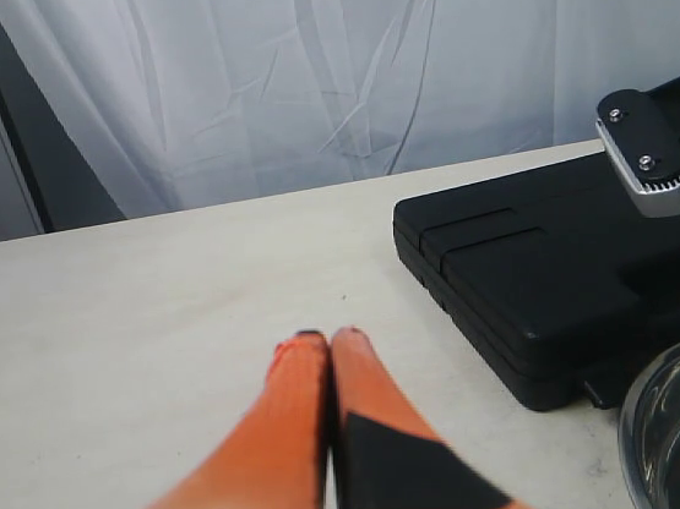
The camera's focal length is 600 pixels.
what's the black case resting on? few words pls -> on the table
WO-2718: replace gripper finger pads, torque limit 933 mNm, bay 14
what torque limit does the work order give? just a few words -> 933 mNm
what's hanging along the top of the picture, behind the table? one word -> Curtain
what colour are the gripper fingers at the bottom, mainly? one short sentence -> The gripper fingers are mainly orange.
Estimate depth: the white curtain near (360, 60). (Unit: inches) -> Around 27.9 inches
